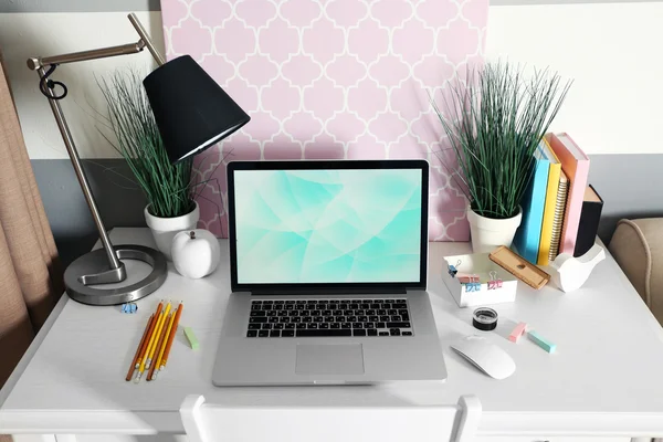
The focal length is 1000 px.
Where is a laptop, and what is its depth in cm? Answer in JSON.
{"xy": [327, 275], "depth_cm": 176.5}
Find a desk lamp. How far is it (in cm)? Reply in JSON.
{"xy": [180, 135], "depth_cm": 153.0}
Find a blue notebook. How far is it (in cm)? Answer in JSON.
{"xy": [533, 210], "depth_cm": 181.9}
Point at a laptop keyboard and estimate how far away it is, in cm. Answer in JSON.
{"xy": [328, 318], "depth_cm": 170.4}
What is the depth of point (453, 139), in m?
1.88
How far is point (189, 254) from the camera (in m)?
1.80
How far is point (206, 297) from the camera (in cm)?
178.1
